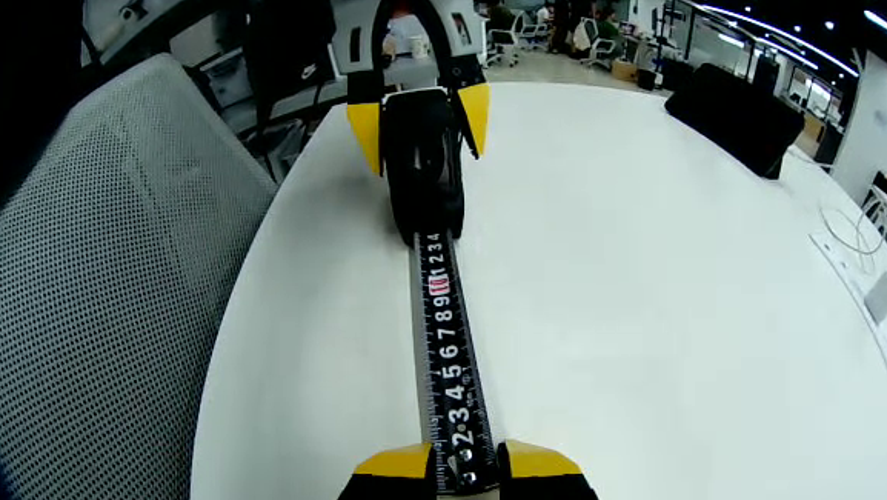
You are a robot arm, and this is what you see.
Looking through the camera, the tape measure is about 12 cm away.
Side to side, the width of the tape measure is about 2 cm.
